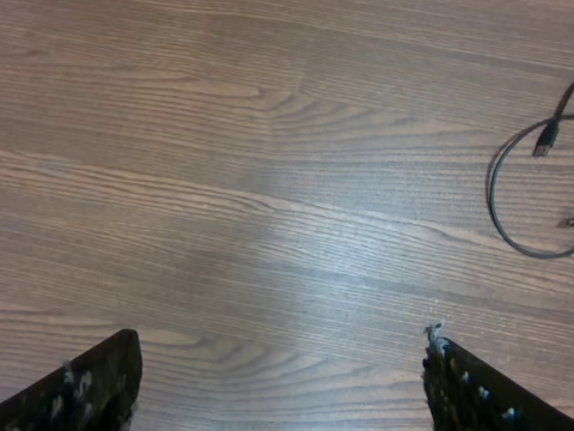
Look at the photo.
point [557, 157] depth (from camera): 44.9cm
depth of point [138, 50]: 45.7cm
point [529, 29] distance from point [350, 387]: 47.5cm
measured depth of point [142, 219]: 43.0cm
